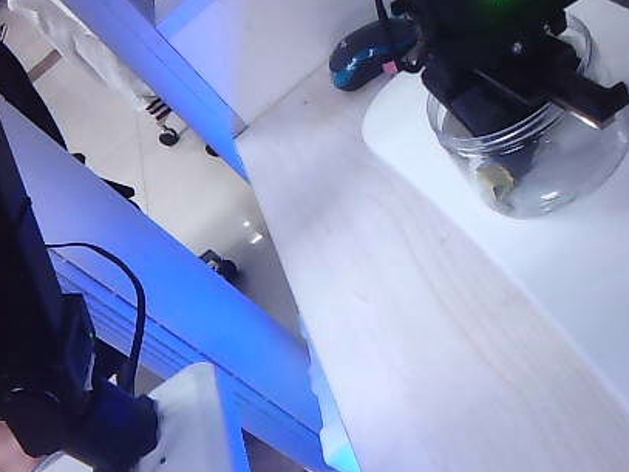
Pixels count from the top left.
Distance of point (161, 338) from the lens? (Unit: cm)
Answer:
The camera is 85.4 centimeters from point (161, 338).
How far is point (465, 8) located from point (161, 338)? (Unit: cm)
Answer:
About 61.9 centimeters, straight-line.
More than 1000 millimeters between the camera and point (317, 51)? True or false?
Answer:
False.
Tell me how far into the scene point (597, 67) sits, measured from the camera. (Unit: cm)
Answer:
It's roughly 34.7 centimeters from the lens.
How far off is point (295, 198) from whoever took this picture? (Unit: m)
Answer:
0.685 meters or so.
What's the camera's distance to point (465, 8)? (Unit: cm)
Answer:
33.8 centimeters, roughly.
